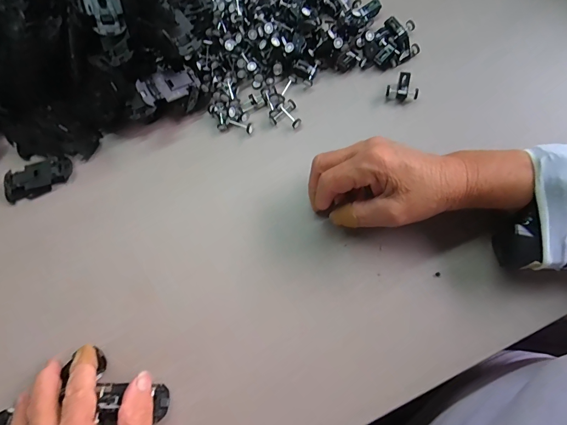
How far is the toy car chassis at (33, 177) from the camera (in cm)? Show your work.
Edges: (4, 190), (72, 168)
Physical span ≈ 7.4 cm
Apparent span = √((72 - 4)² + (190 - 168)²) = 71 px
Focal length ≈ 360 px
Distance = focal length × physical span / apparent span = 360 × 7.4 / 71 = 37.5 cm
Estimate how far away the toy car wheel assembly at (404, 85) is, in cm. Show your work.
Edges: (386, 89), (419, 89)
Physical span ≈ 3.4 cm
Apparent span = 419 - 386 = 33 px
Distance = focal length × physical span / apparent span = 360 × 3.4 / 33 = 37.1 cm
